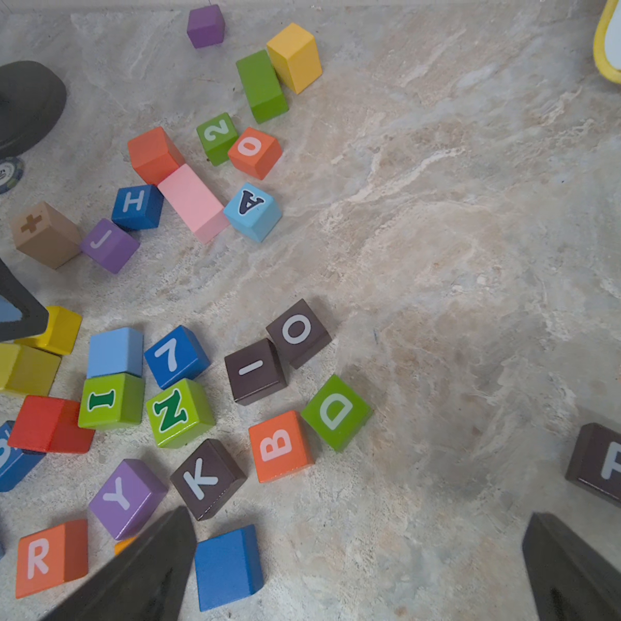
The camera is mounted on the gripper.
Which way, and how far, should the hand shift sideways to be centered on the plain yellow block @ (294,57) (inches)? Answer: 2.1 in left
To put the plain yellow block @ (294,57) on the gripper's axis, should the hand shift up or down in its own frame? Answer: up
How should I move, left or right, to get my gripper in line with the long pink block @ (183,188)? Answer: left
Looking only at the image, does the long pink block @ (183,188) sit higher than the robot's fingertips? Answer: yes
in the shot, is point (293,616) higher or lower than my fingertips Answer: lower
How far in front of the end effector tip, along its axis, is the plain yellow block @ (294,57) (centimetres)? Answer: approx. 28.6 cm
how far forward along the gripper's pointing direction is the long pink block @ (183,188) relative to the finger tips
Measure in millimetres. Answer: approx. 229 mm
